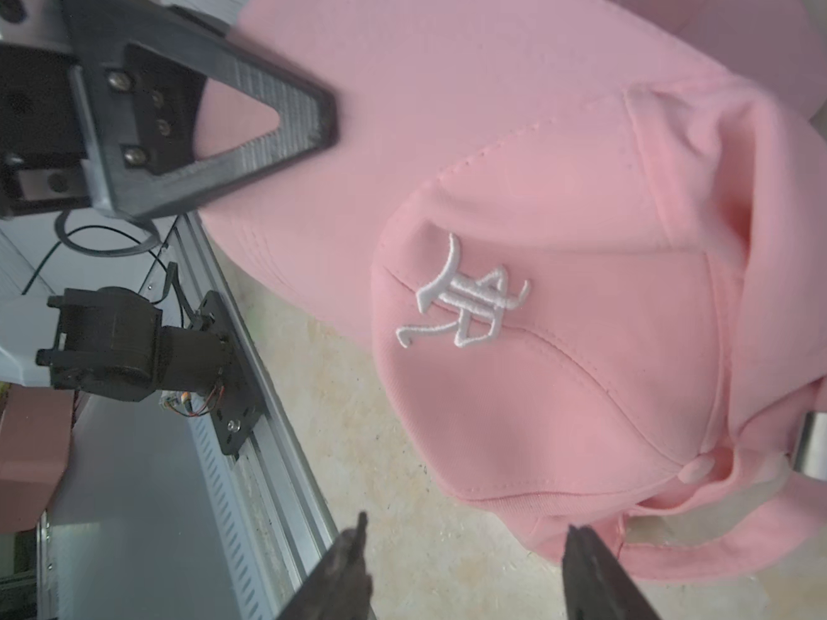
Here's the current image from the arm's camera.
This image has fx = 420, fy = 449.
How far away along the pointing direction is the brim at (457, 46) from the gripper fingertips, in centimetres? 7.3
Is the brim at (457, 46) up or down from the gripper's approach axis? up
